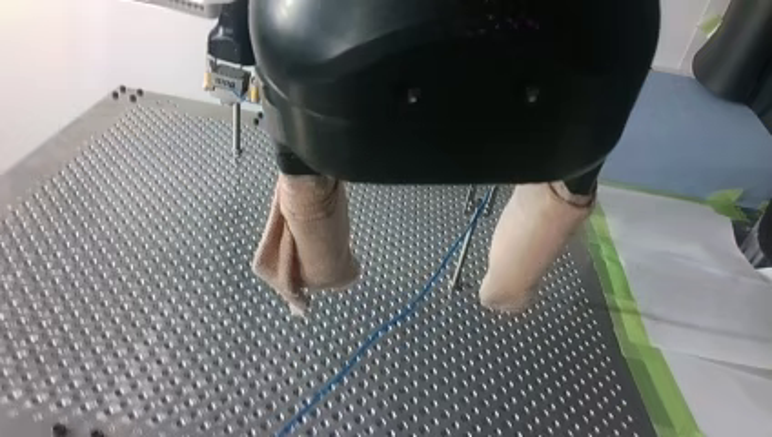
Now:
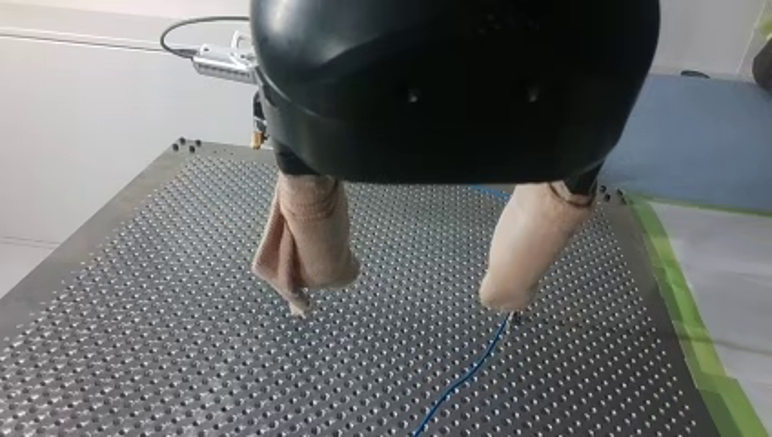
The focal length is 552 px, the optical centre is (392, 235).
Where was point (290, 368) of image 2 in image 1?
[231, 323]
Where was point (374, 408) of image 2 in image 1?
[315, 364]
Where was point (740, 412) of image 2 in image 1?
[660, 378]
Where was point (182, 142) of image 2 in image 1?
[123, 90]
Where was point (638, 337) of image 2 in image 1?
[571, 307]
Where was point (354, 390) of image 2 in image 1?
[296, 346]
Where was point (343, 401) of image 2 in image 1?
[284, 356]
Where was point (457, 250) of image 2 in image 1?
[405, 217]
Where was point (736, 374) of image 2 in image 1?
[659, 344]
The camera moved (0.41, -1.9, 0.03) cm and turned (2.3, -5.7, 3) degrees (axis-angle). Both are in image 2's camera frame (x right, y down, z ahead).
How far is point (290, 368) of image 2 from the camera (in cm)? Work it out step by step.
Same point in image 1: (231, 323)
Lens distortion: small
With the camera's turn undone = (231, 323) rotated by (-2.3, 5.7, -3) degrees = (293, 350)
Shift in y = 350 - 368 = -18 px
Pixels from centre = 350 - 235 = 115 px
Depth = (focal length * move down - pixels from centre * move ahead) / shift = (552 * (-1.9) - 115 * 0.03) / (-18) = (-1048.8 - 3.45) / (-18) = -1052.25 / (-18) = 58.5 cm
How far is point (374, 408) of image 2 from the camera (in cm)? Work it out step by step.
Same point in image 1: (315, 364)
Lens distortion: small
With the camera's turn undone = (315, 364) rotated by (-2.3, 5.7, -3) degrees = (377, 389)
Shift in y = 389 - 408 = -19 px
Pixels from centre = 389 - 235 = 154 px
Depth = (focal length * move down - pixels from centre * move ahead) / shift = (552 * (-1.9) - 154 * 0.03) / (-19) = (-1048.8 - 4.62) / (-19) = -1053.42 / (-19) = 55.4 cm
